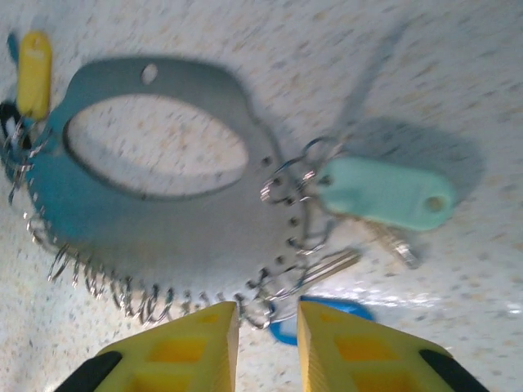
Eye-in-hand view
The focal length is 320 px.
1. Based on this wrist cam shot, is the mint-green tag at pixel (384, 193) left of where the TCP is now? (yes/no)
no
2. What's the along-axis gap between the gripper tips and the keys at pixel (326, 265)? No need to be exact.
0.04 m
3. does the gripper need to shift left to line up with the keys at pixel (326, 265)
(yes/no)
no
4. For the tool to point directly at the mint-green tag at pixel (384, 193), does it move up or down in the camera picture?
up
